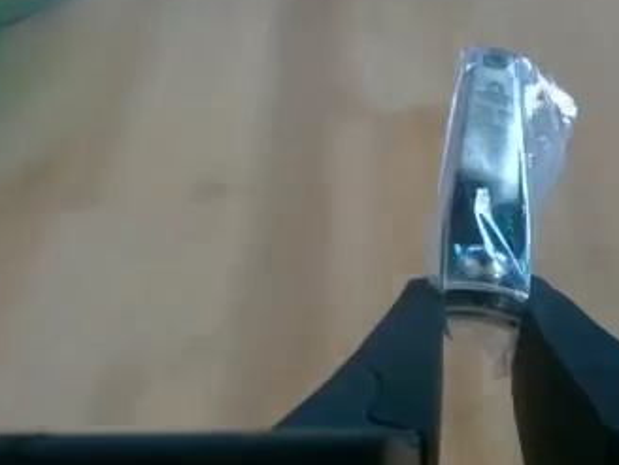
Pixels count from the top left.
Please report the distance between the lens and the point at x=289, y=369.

About 207 millimeters

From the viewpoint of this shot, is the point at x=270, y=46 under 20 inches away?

Yes

